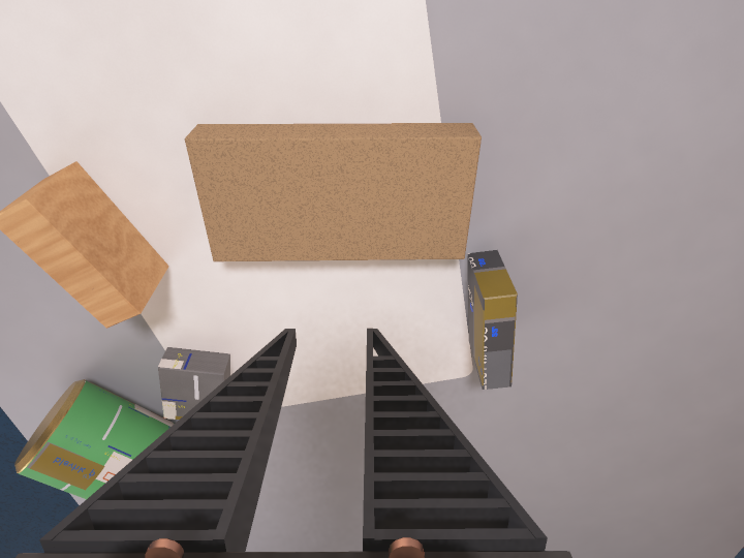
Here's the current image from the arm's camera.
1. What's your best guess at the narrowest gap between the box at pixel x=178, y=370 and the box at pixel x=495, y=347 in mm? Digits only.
185
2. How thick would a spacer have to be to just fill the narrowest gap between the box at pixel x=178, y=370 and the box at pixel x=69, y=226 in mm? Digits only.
63
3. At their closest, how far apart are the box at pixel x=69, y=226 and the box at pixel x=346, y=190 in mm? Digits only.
43
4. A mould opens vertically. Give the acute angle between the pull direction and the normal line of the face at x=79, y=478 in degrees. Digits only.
16
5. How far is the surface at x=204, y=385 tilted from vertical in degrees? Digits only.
90
